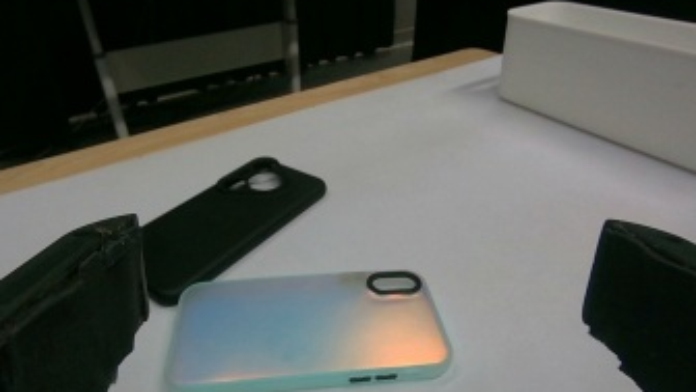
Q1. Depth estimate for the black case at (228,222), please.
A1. 0.324m.

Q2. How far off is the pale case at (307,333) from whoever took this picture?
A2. 0.244m.

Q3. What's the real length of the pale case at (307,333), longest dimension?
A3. 0.147m.

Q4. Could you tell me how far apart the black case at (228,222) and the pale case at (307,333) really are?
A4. 0.116m.

